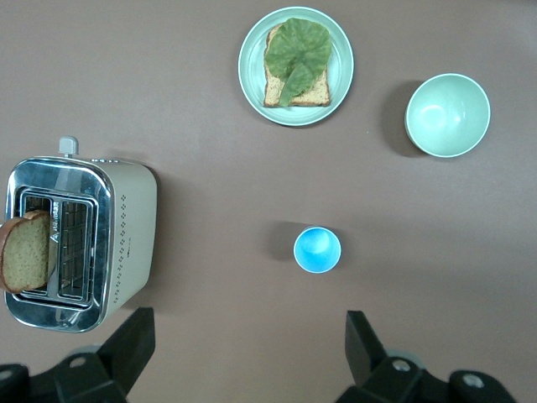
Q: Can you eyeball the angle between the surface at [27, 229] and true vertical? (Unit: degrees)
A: 10
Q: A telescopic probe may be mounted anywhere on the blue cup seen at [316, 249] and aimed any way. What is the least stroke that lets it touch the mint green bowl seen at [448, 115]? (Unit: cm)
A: 21
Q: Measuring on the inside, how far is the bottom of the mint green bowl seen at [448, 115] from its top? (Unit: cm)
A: 4
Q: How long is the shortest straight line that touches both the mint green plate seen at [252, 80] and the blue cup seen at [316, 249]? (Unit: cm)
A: 18
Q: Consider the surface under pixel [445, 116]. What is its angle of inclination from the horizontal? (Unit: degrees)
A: 7
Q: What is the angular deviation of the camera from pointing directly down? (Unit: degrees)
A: 6
